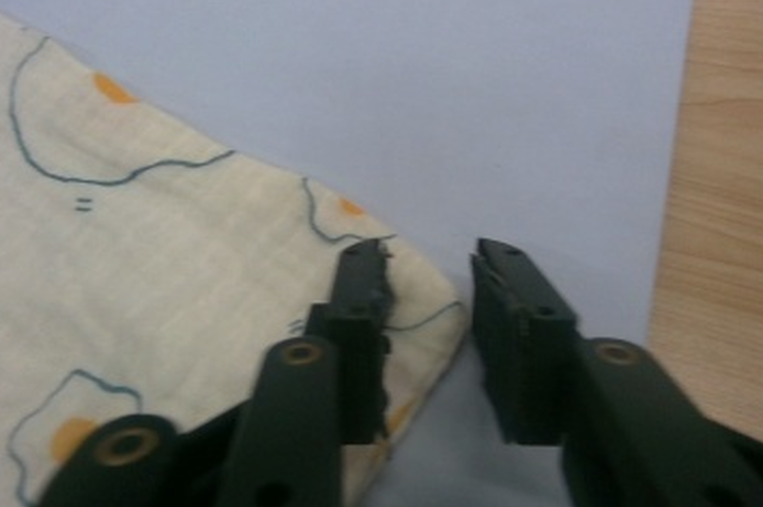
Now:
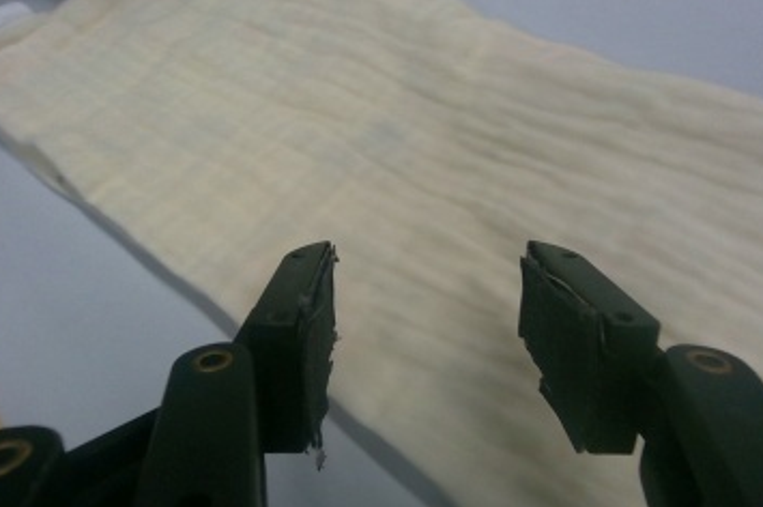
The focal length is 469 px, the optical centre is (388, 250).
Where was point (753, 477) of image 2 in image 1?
on the gripper
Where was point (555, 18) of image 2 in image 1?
out of view
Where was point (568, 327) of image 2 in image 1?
on the gripper
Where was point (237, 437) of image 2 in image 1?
on the gripper
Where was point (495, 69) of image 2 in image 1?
out of view
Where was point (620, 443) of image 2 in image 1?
on the gripper
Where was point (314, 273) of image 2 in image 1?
on the gripper
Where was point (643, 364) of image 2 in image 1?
on the gripper
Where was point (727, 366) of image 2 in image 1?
on the gripper
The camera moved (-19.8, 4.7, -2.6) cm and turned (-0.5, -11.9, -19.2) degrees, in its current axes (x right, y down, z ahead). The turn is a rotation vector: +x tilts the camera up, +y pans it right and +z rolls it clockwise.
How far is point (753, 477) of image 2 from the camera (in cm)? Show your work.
Same point in image 1: it moves with the camera, so can't triangulate
Estimated depth ≈ 4.7 cm
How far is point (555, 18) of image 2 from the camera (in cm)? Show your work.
Same point in image 1: out of view, so can't triangulate
Estimated depth ≈ 18.4 cm
